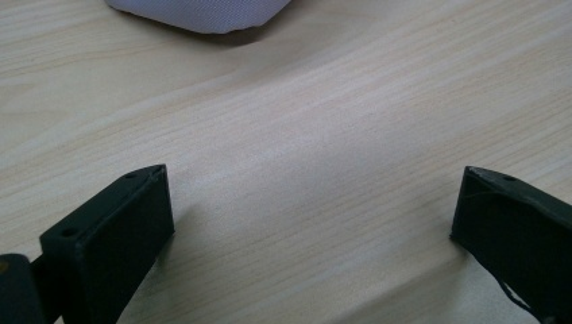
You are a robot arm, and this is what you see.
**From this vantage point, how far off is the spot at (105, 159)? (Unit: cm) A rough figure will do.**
Its depth is about 12 centimetres.

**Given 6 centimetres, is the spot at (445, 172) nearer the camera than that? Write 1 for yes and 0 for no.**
0

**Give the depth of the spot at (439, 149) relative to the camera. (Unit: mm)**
Roughly 113 millimetres.

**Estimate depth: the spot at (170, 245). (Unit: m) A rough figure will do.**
Approximately 0.10 metres.

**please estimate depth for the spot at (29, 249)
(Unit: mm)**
About 103 millimetres from the camera.

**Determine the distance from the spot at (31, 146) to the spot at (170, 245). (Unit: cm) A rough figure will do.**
Around 7 centimetres.

